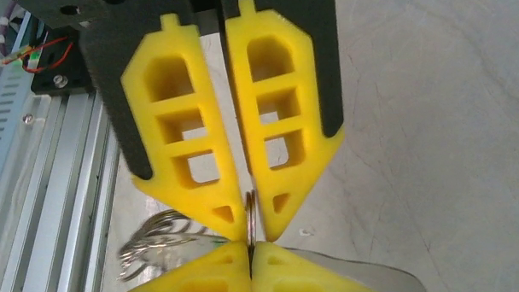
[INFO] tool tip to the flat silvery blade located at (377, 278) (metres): 0.19
